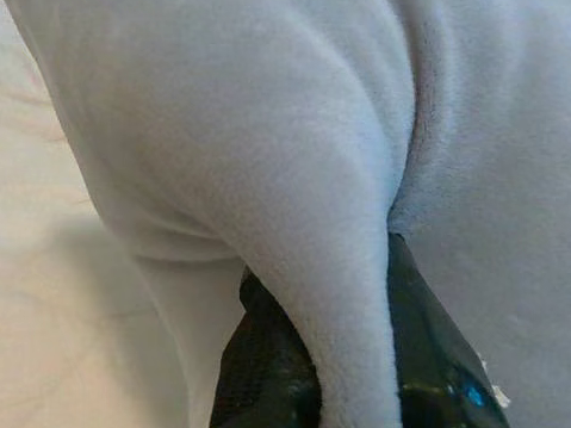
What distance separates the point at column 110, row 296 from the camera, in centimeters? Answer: It's 36.1 cm away.
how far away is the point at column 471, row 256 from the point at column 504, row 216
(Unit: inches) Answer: Close to 0.4 in.
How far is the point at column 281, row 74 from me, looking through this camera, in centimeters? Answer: Estimated at 7.2 cm.
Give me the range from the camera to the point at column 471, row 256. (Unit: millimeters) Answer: 98 mm from the camera.
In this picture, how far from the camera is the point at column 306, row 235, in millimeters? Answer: It's about 61 mm away.
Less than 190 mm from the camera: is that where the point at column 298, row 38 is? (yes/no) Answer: Yes
